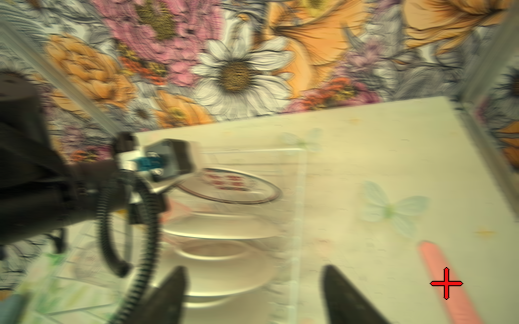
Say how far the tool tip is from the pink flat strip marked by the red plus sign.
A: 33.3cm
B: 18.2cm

A

